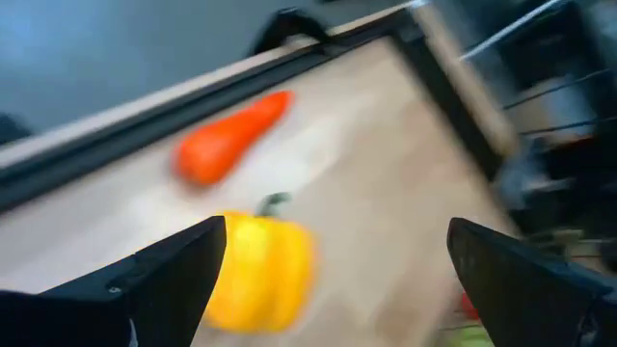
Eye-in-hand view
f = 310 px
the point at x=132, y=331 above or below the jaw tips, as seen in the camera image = Below.
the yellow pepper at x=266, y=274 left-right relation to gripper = Left.
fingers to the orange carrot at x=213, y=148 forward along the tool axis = 0.123 metres.
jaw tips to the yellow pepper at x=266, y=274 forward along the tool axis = 0.059 metres.
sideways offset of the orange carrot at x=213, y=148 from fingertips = Left 0.082 metres.
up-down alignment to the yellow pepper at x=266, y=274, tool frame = Down 0.063 metres.
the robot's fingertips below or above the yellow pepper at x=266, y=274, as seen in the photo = Above.
